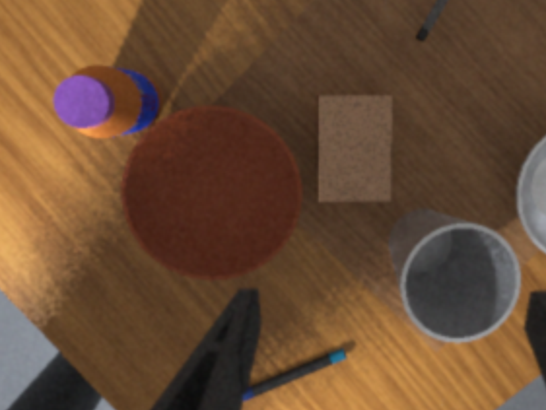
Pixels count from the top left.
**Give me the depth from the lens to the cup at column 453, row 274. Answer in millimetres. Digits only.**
434

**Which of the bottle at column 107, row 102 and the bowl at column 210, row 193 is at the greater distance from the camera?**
bowl

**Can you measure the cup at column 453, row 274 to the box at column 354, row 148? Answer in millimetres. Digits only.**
127

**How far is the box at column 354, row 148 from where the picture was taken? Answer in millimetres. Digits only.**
421

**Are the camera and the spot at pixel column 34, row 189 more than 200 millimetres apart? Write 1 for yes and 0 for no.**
1

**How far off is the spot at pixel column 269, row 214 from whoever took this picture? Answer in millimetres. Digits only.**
449

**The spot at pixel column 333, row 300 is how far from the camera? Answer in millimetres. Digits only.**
474

